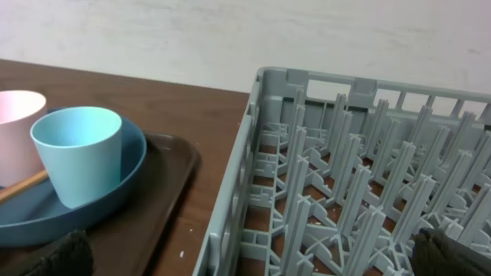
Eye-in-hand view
If x were measured leftward from the right edge, which of the brown tray seen at (124, 237) and the image centre would have the higher x, the centre or the object? Answer: the object
With x increasing rightward, is the step dx from the brown tray seen at (124, 237) to the image centre positive? Answer: yes
If the gripper must avoid moving toward the pink cup seen at (9, 160), should it shift right or left in the camera image? Answer: right
